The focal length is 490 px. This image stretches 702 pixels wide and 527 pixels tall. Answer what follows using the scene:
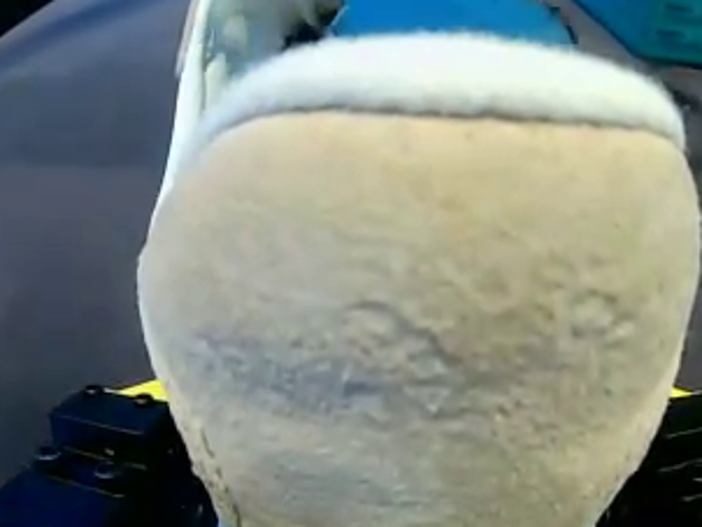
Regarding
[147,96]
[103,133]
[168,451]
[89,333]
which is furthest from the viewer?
[147,96]

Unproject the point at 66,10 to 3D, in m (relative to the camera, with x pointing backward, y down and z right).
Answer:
(-0.458, -0.283, -0.355)

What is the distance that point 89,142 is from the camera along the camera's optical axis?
0.241 metres

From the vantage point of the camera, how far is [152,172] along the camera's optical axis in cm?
21.9

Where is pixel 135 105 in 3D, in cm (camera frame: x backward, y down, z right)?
(-26.9, -9.1, -13.4)

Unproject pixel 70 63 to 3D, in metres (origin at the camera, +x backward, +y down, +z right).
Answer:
(-0.330, -0.151, -0.236)

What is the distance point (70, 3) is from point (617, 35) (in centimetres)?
61.6

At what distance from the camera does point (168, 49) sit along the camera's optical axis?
1.070ft

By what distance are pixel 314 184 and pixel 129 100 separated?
0.278m

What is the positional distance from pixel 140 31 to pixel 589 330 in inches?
17.02

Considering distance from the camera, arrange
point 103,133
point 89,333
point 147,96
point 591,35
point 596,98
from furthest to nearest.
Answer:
point 591,35 > point 147,96 > point 103,133 > point 89,333 > point 596,98

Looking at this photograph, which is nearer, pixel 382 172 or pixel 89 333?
pixel 382 172

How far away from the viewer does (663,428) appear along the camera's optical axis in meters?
0.064

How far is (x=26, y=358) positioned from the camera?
0.148 metres

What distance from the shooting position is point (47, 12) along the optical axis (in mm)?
463

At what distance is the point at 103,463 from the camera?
0.225 feet

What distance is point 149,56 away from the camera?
31.9 cm

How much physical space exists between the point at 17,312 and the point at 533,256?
192 millimetres

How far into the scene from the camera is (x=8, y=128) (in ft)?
0.864

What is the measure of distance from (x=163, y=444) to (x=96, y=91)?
0.293 metres

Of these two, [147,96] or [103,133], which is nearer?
[103,133]

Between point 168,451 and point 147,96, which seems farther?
point 147,96

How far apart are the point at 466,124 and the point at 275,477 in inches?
1.89
